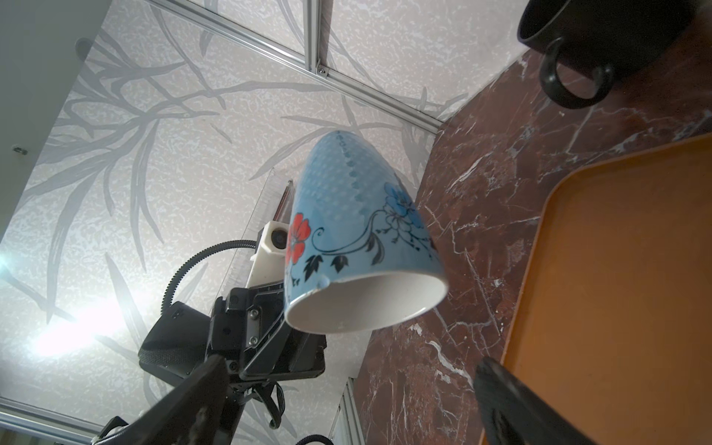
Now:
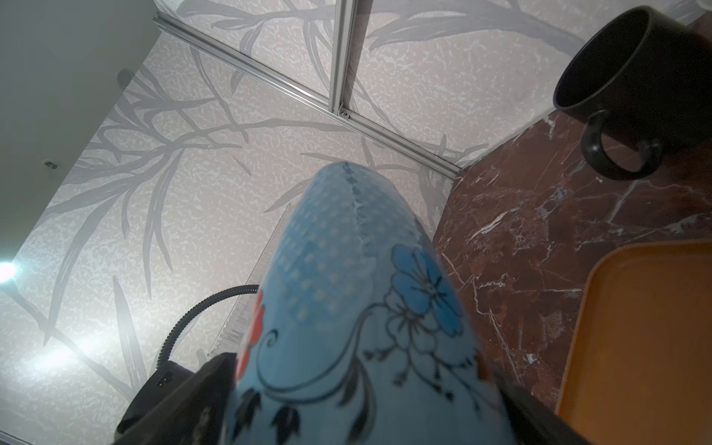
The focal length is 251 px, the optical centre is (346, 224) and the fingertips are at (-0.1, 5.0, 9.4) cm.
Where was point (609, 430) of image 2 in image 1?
[553, 325]
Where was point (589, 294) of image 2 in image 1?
[544, 218]
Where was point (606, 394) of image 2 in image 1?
[552, 298]
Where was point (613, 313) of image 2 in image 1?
[563, 231]
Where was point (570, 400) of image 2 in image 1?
[525, 309]
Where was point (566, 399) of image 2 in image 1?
[522, 308]
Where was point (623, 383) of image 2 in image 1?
[566, 287]
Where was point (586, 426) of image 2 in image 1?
[537, 327]
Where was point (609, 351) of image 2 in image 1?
[558, 263]
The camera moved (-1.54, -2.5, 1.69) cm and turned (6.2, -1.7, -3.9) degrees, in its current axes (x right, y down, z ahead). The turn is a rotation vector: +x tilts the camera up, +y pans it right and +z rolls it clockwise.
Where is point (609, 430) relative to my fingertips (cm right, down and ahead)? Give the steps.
Match in image 1: (553, 325)
Lens distortion: small, but non-square pixels can throw off triangulation
Estimated depth ≈ 18.7 cm
Right of the camera ≈ 19.7 cm
Down from the camera ≈ 14.4 cm
From the fingertips = (right, down, depth) − fingertips = (19.7, 14.4, 18.7) − (-0.1, 5.0, 9.4) = (19.8, 9.4, 9.3) cm
Would closing now pinch that exact spot? no
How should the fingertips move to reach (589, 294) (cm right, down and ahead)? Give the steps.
Match in image 1: (544, 218)
Lens distortion: small, but non-square pixels can throw off triangulation
Estimated depth ≈ 23.1 cm
Right of the camera ≈ 22.4 cm
Down from the camera ≈ 6.1 cm
From the fingertips = (right, down, depth) − fingertips = (22.4, 6.1, 23.1) − (-0.1, 5.0, 9.4) = (22.5, 1.1, 13.7) cm
Would closing now pinch that exact spot? no
